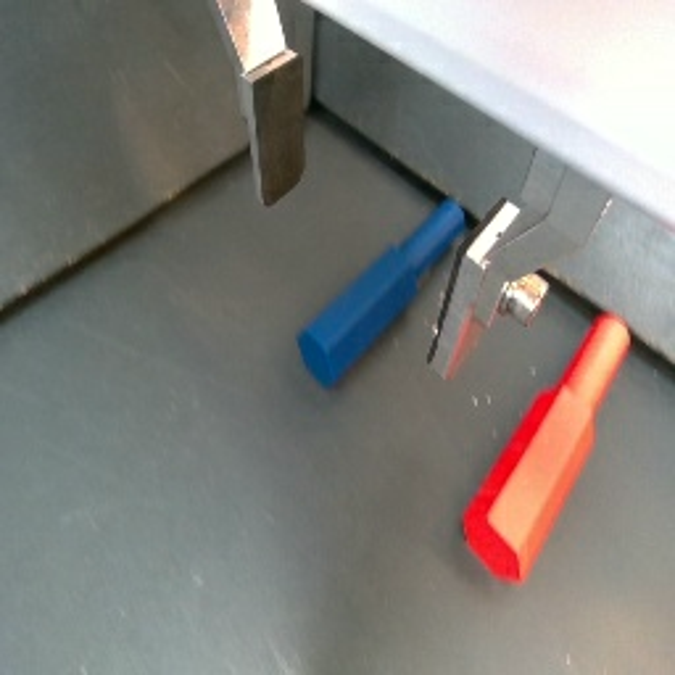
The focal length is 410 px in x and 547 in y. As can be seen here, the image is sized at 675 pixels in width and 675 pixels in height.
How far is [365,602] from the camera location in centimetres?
13.6

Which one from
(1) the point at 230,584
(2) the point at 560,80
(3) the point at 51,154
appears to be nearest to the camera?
(2) the point at 560,80

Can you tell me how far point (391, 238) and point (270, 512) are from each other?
0.12 metres

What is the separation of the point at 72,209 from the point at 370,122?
0.548 ft

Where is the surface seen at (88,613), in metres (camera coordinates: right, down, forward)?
(-0.077, 0.066, 0.131)

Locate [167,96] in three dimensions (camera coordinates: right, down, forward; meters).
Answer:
(-0.085, -0.097, 0.216)

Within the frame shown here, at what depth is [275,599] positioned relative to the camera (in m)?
0.14

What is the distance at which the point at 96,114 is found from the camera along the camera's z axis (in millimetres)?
197

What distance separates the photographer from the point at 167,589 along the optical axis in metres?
0.14

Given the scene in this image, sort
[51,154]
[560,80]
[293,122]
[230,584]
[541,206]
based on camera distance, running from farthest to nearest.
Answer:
1. [51,154]
2. [293,122]
3. [230,584]
4. [541,206]
5. [560,80]

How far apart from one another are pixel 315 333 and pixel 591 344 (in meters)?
0.12

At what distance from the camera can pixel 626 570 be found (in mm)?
144

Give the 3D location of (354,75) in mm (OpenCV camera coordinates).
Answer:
(16, -124, 256)

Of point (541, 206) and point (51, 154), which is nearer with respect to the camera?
point (541, 206)

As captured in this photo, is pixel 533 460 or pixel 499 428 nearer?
pixel 533 460

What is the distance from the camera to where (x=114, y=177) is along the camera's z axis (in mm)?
203

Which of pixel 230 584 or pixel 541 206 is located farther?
pixel 230 584

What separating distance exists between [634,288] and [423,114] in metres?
0.13

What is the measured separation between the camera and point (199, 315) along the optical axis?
0.626ft

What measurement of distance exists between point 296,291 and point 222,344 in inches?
1.59

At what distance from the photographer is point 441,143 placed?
228 mm

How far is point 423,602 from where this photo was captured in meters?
0.14

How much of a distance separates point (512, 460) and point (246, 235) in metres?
0.15
